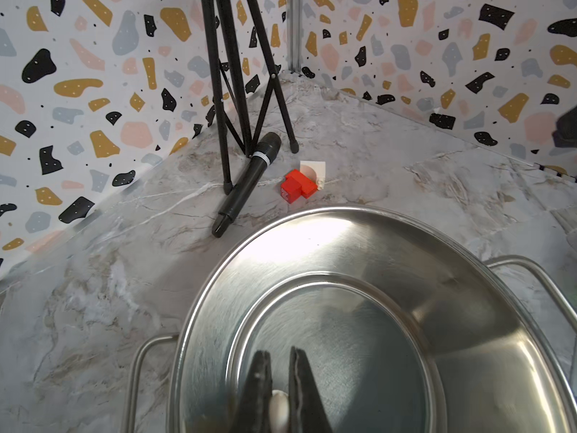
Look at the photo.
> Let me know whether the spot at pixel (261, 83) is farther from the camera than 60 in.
no
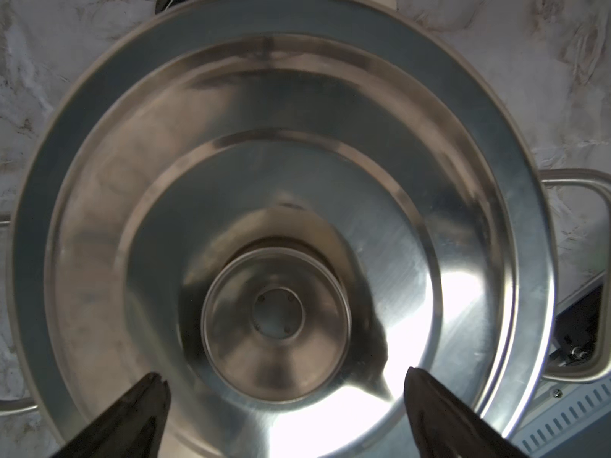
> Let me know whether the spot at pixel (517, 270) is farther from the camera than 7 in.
no
